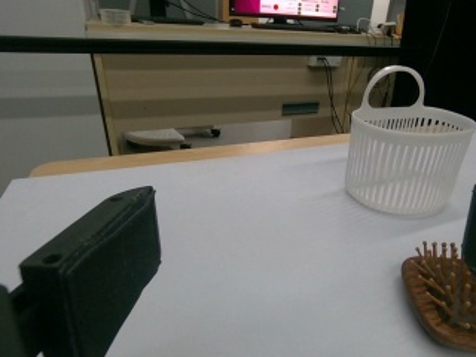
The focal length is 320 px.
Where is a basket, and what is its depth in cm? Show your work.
Location: (409, 143)
Edges: (352, 124), (461, 163)
Span in the image = √((461 − 352)² + (163 − 124)²) = 116 px
True span ≈ 11.9 cm
Distance = focal length × true span / span in the image = 320 × 11.9 / 116 = 32.8 cm
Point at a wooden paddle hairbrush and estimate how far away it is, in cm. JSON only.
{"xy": [463, 316], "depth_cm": 20.4}
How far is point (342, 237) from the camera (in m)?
0.307
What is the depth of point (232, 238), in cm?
29.6
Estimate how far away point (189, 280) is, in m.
0.245
